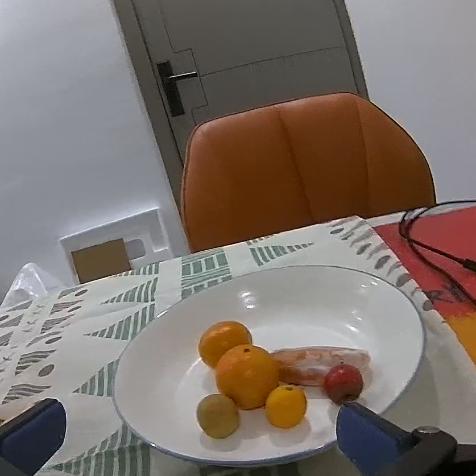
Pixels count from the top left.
Operator: Give me the depth of the little yellow citrus at 285,405. I need it in centimeters.
Robot: 23.4 cm
Operator: Give me the depth of the wrapped pinkish fruit at 318,364. I need it in centimeters.
Robot: 25.7 cm
Operator: Give me the depth of the small red fruit at 343,383. I need it in centimeters.
Robot: 23.4 cm
Operator: Give me the depth of the white plate at 357,302. I need it in centimeters.
Robot: 29.6 cm
Operator: Give me the depth of the greenish round fruit at 216,416. I need it in centimeters.
Robot: 24.2 cm
